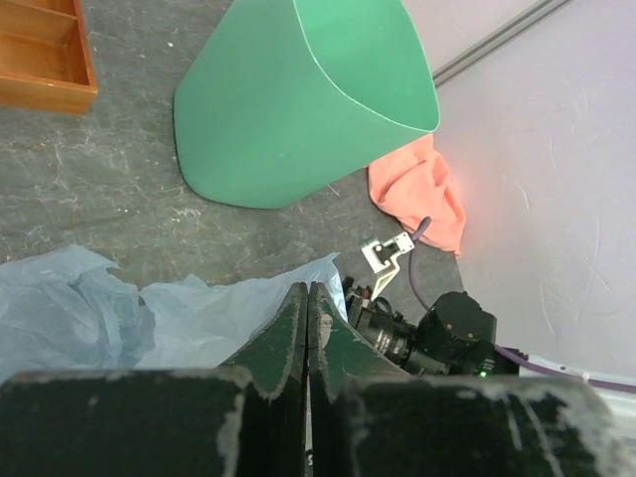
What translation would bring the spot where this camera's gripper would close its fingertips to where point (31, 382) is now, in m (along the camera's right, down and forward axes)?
(-0.019, -0.008, -0.116)

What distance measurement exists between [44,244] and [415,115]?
413mm

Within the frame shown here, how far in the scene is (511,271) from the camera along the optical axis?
0.891 meters

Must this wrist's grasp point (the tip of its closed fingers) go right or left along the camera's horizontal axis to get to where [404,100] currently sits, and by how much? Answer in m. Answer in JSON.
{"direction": "right", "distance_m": 0.107}

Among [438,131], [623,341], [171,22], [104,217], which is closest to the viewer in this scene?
[104,217]

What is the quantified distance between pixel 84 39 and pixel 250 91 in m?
0.203

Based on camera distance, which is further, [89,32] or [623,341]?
[623,341]

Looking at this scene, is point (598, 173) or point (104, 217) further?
point (598, 173)

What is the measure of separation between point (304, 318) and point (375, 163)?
2.371 feet

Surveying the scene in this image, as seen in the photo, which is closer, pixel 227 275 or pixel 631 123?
pixel 227 275

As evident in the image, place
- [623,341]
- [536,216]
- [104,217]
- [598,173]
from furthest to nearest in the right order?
[536,216] → [598,173] → [623,341] → [104,217]

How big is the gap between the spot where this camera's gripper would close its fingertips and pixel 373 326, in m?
0.331

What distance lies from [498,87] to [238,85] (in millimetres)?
732

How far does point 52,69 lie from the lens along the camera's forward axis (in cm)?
45.9

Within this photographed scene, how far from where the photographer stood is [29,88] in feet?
1.326

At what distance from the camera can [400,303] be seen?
752 millimetres

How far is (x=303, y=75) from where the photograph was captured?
0.355 metres

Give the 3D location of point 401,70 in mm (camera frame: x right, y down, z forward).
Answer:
(100, -201, 513)

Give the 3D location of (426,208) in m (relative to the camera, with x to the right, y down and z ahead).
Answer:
(0.212, -0.059, 0.839)

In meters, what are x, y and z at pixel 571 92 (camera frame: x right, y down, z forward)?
(0.495, -0.284, 0.836)

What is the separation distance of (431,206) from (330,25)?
1.419 ft

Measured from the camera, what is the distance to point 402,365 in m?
0.479

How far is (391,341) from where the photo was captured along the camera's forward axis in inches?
18.53

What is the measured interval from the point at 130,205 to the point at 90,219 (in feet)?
0.153

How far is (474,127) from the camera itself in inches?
38.60

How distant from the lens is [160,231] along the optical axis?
489 mm

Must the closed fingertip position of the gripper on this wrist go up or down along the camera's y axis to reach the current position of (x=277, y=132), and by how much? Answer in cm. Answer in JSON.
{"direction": "up", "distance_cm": 12.0}
